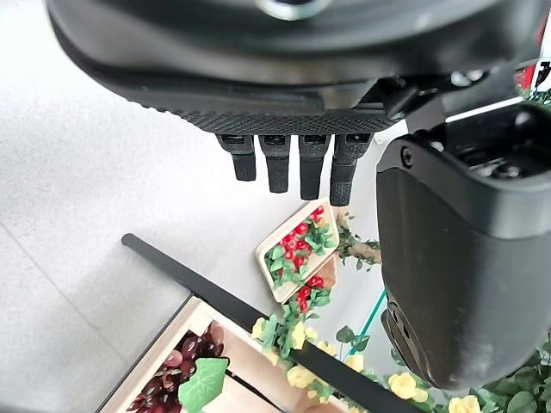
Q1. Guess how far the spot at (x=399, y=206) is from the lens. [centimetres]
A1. 8.8 cm.

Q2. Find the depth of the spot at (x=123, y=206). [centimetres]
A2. 61.7 cm.

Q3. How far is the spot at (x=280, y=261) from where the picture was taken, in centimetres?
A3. 102.6 cm.

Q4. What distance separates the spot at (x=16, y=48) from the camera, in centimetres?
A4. 42.9 cm.

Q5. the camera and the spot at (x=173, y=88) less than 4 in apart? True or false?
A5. True.

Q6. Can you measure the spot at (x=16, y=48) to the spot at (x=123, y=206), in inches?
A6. 12.9 in.

